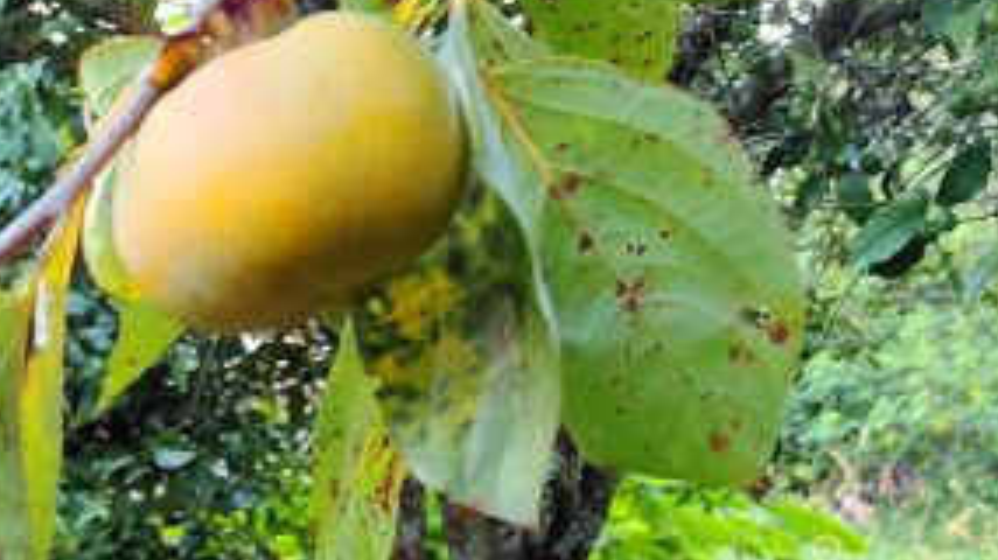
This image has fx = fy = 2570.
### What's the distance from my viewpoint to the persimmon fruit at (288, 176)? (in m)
0.532

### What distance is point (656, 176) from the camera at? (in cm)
60.4

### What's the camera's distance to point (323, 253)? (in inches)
21.3

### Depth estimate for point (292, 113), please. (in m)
0.531

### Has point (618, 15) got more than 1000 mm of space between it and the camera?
No

